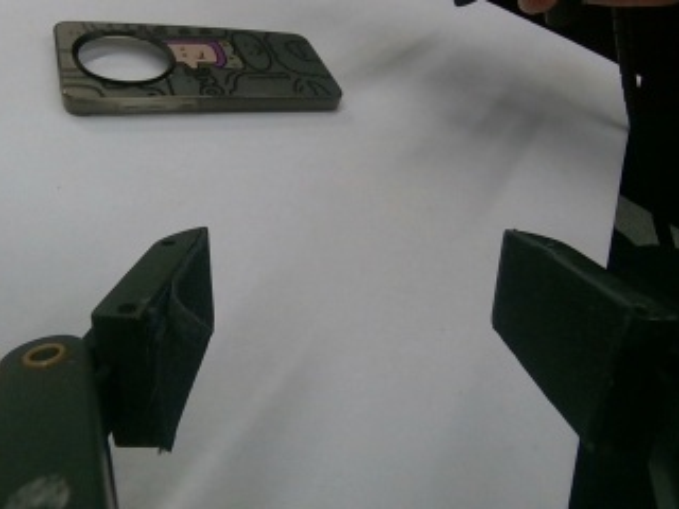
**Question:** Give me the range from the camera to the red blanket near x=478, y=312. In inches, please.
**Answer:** Red blanket not visible

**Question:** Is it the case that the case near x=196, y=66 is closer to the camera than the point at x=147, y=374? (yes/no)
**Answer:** No

